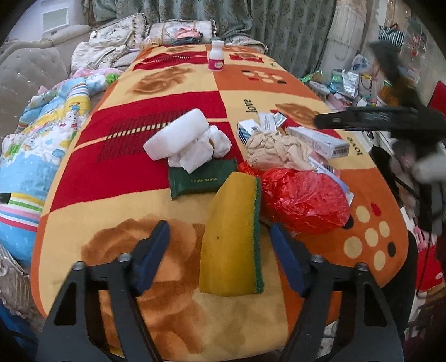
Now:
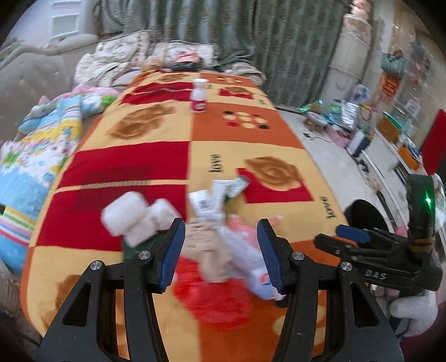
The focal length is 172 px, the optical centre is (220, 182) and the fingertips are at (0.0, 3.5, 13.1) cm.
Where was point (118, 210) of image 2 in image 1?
[176, 124]
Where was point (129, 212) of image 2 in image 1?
[190, 126]
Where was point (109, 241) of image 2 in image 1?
[152, 179]
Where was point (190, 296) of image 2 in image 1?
[287, 196]
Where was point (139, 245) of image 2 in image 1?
[195, 170]
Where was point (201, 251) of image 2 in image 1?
[283, 145]
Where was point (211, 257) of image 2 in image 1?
[296, 149]
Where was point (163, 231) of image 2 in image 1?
[218, 158]
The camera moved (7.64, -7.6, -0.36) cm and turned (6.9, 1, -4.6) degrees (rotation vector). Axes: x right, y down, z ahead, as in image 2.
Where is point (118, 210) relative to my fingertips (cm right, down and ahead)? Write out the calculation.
Same point in image 1: (176, 124)
Lens distortion: too large to triangulate
Depth by eye ≈ 17.4 cm
Right of the camera ≈ -12.0 cm
Down from the camera ≈ 3.4 cm
Offset = (right, down, depth) - fingertips = (-12.0, 3.4, 17.4) - (0.0, 3.5, 13.1) = (-12.0, -0.1, 4.3) cm
Would the fingertips close on that exact spot? no
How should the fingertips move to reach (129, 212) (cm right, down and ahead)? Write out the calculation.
Same point in image 1: (190, 126)
Lens distortion: too large to triangulate
Depth by eye ≈ 18.1 cm
Right of the camera ≈ -10.8 cm
Down from the camera ≈ 3.6 cm
Offset = (right, down, depth) - fingertips = (-10.8, 3.6, 18.1) - (0.0, 3.5, 13.1) = (-10.8, 0.1, 5.0) cm
Would the fingertips close on that exact spot? no
